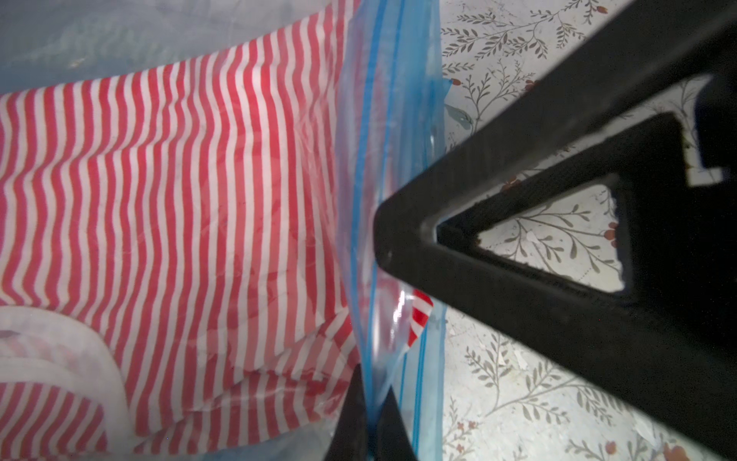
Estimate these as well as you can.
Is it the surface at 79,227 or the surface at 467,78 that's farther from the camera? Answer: surface at 467,78
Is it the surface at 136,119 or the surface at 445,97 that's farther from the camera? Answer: surface at 445,97
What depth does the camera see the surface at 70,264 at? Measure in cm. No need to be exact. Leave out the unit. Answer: 16
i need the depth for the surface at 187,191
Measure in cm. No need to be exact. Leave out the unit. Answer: 16
